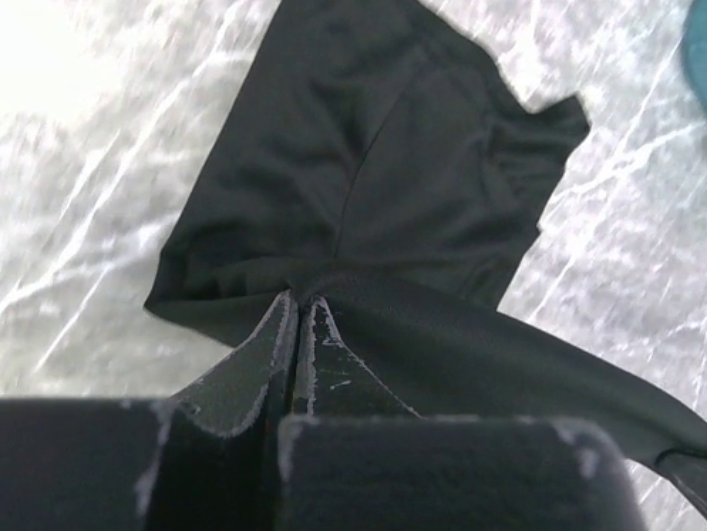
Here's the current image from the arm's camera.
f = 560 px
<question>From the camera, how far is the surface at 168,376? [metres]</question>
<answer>roughly 0.29 metres</answer>
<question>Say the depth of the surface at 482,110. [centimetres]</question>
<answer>roughly 35 centimetres</answer>
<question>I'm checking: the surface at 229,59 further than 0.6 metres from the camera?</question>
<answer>no</answer>
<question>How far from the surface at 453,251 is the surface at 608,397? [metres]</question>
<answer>roughly 0.14 metres</answer>
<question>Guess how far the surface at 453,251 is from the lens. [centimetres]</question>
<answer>roughly 36 centimetres</answer>
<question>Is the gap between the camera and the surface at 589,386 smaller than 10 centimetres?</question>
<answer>no</answer>
